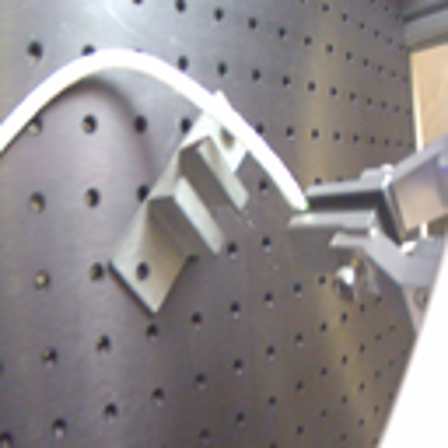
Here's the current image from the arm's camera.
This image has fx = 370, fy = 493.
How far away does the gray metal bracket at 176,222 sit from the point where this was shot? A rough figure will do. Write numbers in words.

Sixteen centimetres.

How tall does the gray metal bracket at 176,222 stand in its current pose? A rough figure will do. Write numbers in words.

Three centimetres.

